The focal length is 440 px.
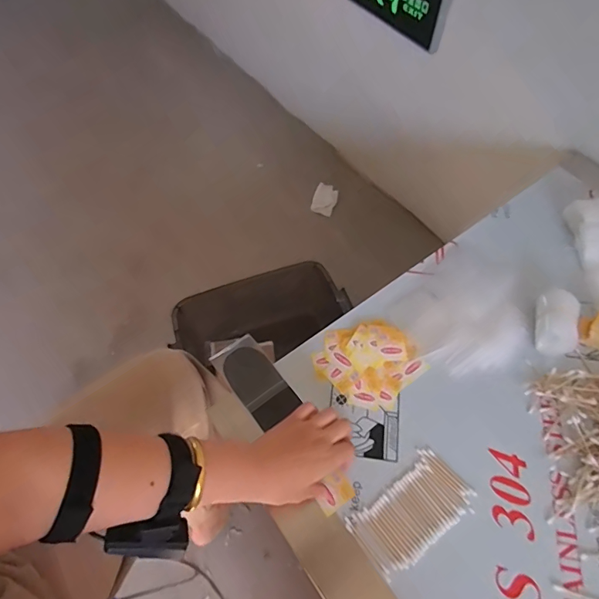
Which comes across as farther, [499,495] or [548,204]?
[548,204]

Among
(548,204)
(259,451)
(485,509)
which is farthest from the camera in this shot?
(548,204)

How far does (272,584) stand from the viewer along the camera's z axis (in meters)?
0.876

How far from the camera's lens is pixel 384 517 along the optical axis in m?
0.508

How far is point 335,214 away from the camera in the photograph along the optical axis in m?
1.350

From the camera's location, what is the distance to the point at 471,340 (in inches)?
23.73

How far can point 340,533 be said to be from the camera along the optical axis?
0.909 meters

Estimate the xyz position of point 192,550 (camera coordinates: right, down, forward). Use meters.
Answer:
(-0.212, 0.498, 0.869)

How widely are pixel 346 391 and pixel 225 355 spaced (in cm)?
17.6

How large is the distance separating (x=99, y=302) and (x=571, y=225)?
3.615 ft

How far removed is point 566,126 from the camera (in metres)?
1.122

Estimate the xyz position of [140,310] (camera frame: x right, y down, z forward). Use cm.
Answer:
(-43.0, 3.0, 118.3)

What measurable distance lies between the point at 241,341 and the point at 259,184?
847mm

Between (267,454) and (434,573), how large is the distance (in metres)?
0.313

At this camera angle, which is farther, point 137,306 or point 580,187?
point 137,306

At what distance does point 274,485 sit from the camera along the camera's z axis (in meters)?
0.438

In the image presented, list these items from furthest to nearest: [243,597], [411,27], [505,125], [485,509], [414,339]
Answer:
[505,125] → [411,27] → [243,597] → [414,339] → [485,509]

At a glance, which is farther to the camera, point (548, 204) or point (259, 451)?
point (548, 204)

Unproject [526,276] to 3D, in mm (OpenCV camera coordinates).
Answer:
(343, -34, 663)

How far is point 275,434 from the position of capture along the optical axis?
0.491m

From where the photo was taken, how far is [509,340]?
603mm

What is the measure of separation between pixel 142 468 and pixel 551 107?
123.4 cm

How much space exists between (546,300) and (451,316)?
13.6 centimetres
